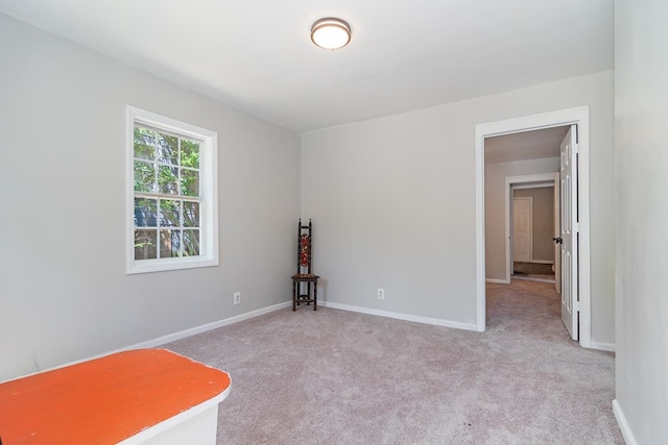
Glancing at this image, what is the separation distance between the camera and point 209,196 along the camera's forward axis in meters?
3.44

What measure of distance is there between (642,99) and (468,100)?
2.18 meters

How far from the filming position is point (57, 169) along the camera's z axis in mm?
2326

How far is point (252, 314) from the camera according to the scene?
3.84 meters

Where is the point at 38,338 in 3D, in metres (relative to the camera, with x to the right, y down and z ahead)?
(-2.02, 0.79, 2.21)

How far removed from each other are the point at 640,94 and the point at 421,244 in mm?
2467

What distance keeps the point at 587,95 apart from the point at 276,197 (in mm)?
3408

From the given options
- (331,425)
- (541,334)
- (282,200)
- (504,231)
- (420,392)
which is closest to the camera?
(331,425)

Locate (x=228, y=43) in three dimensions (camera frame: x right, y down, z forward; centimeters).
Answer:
(-78, -133, 240)

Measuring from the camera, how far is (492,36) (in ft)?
7.61

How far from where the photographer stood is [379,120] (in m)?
4.04

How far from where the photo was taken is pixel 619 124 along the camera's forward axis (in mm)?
1780

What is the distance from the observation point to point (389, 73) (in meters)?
2.87

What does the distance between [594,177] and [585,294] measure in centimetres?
105

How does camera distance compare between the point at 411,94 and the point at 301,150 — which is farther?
the point at 301,150

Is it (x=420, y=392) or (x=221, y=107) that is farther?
(x=221, y=107)

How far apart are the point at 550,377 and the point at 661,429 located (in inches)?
46.9

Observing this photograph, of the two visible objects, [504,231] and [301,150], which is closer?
[301,150]

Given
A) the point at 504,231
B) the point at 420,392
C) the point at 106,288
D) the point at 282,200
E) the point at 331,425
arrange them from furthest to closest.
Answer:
1. the point at 504,231
2. the point at 282,200
3. the point at 106,288
4. the point at 420,392
5. the point at 331,425

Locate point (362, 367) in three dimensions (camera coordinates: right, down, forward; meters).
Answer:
(0.22, 1.11, 2.48)

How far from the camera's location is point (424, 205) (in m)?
3.71

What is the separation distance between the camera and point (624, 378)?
66.2 inches

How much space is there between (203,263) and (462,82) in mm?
3097
